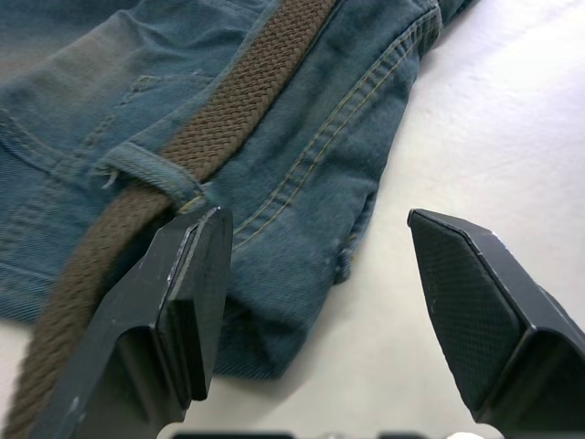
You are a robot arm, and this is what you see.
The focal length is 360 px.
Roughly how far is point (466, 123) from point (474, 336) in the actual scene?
15.6 centimetres

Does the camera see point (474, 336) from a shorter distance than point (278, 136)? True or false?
true

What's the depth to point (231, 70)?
16.2 centimetres

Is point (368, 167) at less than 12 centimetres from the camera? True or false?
false

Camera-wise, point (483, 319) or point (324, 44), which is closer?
point (483, 319)

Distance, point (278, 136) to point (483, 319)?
11.2 centimetres

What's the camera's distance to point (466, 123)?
19.1 centimetres

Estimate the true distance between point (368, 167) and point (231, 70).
7.6 centimetres

